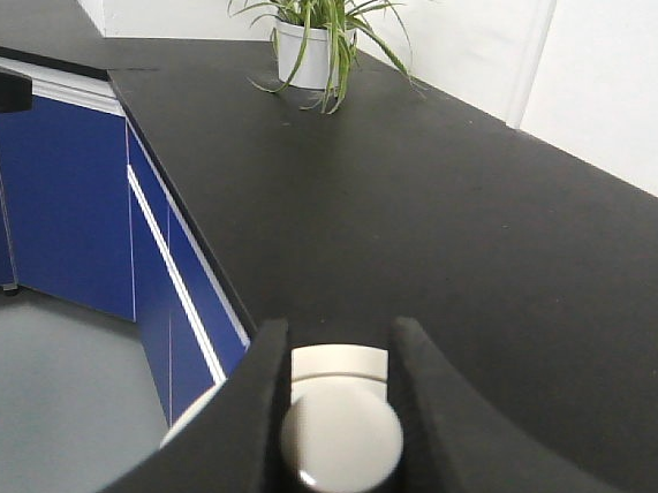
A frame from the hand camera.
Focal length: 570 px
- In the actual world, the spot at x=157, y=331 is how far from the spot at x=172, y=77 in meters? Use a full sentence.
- Taking depth into account, the spot at x=157, y=331 and the spot at x=172, y=77 are 0.56 m apart.
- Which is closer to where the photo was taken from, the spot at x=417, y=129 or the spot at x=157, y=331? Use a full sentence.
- Between the spot at x=417, y=129 and the spot at x=157, y=331, the one that comes first in depth is the spot at x=417, y=129.
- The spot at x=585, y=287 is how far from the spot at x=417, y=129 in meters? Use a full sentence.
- The estimated distance from the spot at x=585, y=287 to the spot at x=417, y=129 is 0.53 m.
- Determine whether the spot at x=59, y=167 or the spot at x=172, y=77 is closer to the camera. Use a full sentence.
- Between the spot at x=59, y=167 and the spot at x=172, y=77, the lens is nearest to the spot at x=172, y=77.
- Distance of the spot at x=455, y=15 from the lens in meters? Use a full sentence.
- Relative to the camera, the spot at x=455, y=15 sits at a depth of 1.30 m.
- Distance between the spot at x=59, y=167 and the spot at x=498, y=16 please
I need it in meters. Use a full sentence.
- The distance of the spot at x=59, y=167 from the spot at x=498, y=16 is about 1.08 m.
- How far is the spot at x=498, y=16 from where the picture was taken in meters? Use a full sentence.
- The range from the camera to the spot at x=498, y=16 is 1.19 m.
